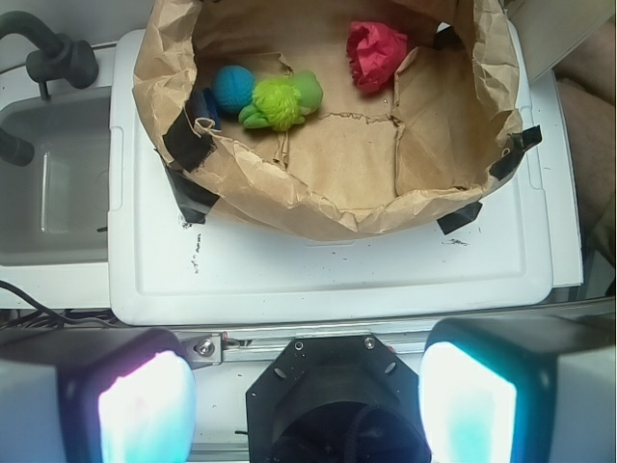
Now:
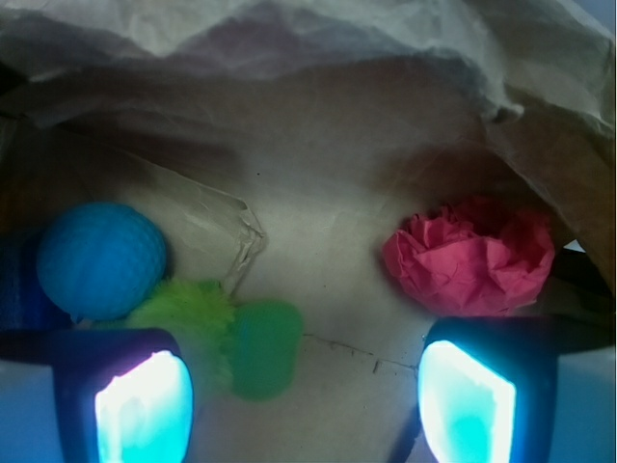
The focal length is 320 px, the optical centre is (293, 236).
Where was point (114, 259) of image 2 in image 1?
[239, 77]
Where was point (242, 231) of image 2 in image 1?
[283, 73]
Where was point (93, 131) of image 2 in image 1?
[213, 56]
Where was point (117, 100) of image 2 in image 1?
[222, 34]
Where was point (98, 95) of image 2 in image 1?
[217, 32]
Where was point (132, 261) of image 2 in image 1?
[245, 78]
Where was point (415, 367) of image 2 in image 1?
[387, 115]
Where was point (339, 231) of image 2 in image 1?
[326, 65]
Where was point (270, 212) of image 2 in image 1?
[293, 66]
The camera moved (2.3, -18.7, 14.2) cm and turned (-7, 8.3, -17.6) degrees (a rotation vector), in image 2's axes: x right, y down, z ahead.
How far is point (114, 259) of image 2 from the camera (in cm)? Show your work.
Same point in image 1: (239, 77)
Lens distortion: small
Without the rotation = (239, 77) rotated by (7, -8.3, 17.6) degrees = (248, 3)
Parallax in y = 3 − 259 = -256 px
Pixels from centre = 3 − 236 = -233 px
Depth = (focal length × move down − pixels from centre × move ahead) / parallax = (320 × (-18.7) − (-233) × 14.2) / (-256) = (-5984 − (-3308.6)) / (-256) = -2675.4 / (-256) = 10.5 cm
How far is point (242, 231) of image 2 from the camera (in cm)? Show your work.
Same point in image 1: (283, 73)
Lens distortion: small
Without the rotation = (283, 73) rotated by (7, -8.3, 17.6) degrees = (295, 18)
Parallax in y = 18 − 231 = -213 px
Pixels from centre = 18 − 236 = -218 px
Depth = (focal length × move down − pixels from centre × move ahead) / parallax = (320 × (-18.7) − (-218) × 14.2) / (-213) = (-5984 − (-3095.6)) / (-213) = -2888.4 / (-213) = 13.6 cm
